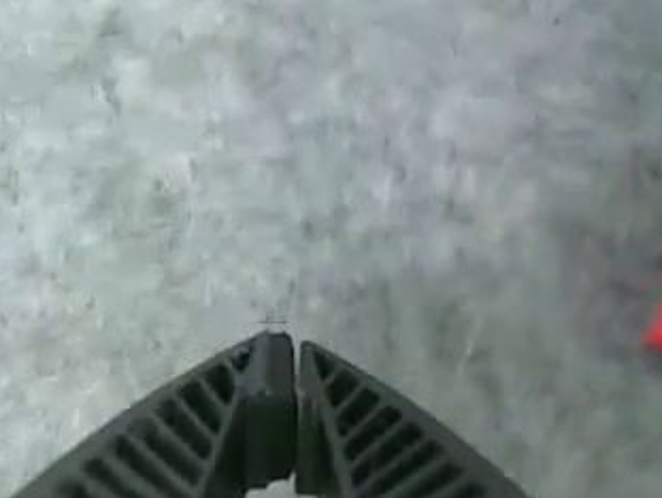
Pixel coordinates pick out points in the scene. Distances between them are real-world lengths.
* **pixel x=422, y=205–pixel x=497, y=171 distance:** 1.4 centimeters
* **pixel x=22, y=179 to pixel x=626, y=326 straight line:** 10.5 centimeters
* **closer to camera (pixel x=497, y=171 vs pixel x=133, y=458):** Pixel x=133, y=458
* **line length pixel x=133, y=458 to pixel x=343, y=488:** 2.3 centimeters
